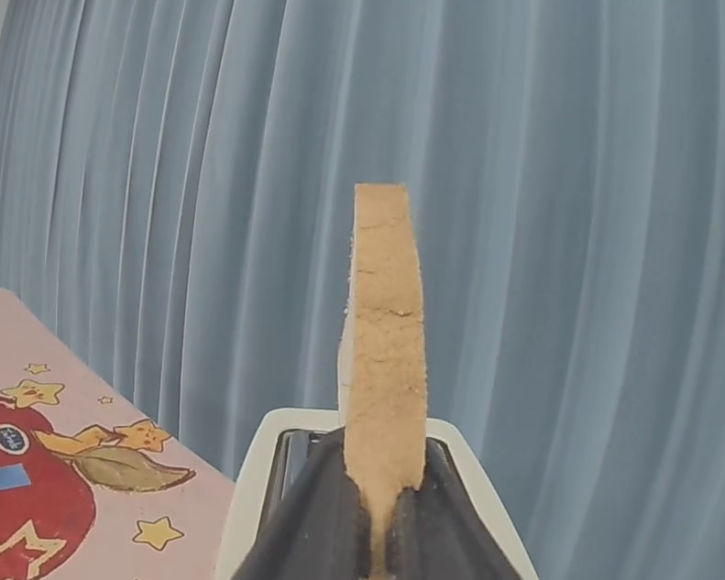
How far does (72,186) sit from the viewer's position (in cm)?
177.4

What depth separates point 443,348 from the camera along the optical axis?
0.85 m

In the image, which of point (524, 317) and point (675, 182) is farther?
point (524, 317)

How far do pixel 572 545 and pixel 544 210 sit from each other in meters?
0.57

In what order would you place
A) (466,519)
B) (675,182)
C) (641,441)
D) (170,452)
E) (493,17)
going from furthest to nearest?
1. (493,17)
2. (641,441)
3. (675,182)
4. (170,452)
5. (466,519)

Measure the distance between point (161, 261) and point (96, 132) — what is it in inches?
28.57

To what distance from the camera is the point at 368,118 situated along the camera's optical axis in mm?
894

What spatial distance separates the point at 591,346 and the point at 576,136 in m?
0.33

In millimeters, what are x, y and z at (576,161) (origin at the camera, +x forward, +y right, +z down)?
(686, 338, -193)

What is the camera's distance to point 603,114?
2.135 feet

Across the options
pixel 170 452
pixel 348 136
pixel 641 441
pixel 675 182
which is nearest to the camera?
pixel 170 452

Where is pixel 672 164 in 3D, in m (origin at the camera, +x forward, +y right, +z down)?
(0.596, 0.453, -0.167)

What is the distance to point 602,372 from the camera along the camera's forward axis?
0.69m

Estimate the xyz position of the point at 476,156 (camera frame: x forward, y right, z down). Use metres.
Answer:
(0.788, 0.198, -0.229)

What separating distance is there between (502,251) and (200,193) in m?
0.79

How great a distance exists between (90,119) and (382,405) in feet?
6.68

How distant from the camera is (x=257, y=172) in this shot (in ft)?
3.60

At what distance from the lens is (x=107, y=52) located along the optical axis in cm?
156.6

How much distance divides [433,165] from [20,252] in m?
2.44

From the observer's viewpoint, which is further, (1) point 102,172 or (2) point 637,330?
(1) point 102,172

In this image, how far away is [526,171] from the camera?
0.72 m

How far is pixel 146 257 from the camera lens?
54.13 inches

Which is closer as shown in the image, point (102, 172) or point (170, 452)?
point (170, 452)
